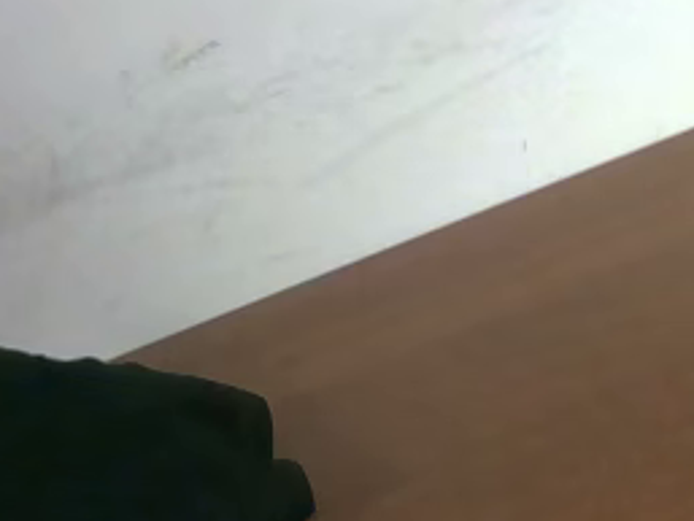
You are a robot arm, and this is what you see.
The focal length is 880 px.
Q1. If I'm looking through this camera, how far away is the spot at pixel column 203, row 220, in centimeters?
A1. Approx. 62.9 cm

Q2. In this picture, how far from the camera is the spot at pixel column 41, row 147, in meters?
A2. Approx. 0.605 m

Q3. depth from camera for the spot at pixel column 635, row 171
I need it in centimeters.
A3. Approx. 59.6 cm

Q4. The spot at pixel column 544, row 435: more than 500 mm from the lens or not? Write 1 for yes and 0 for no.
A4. 0

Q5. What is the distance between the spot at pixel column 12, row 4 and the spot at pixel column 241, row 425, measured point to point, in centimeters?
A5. Approx. 30.7 cm

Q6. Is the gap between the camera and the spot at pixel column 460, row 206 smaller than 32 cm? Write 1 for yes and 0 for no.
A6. 0

